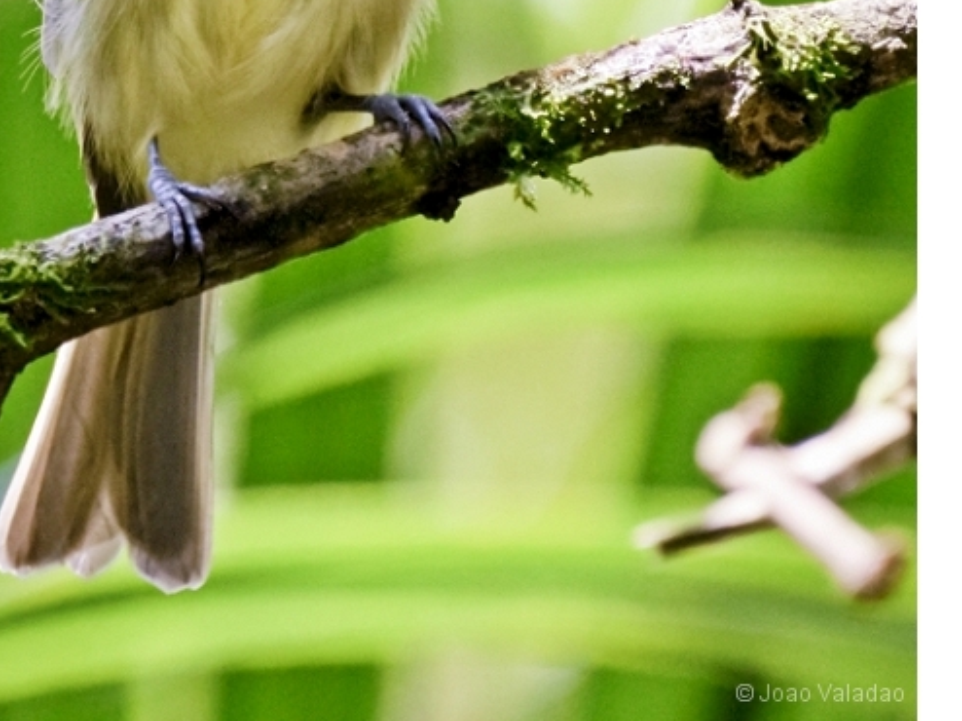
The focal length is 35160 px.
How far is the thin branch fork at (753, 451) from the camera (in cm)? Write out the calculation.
Edges: (883, 325), (883, 596)
Physical span ≈ 2.6 cm
Span in the image = 596 - 325 = 271 px
Distance from the camera = focal length * physical span / span in the image = 35160 * 2.6 / 271 = 337.3 cm
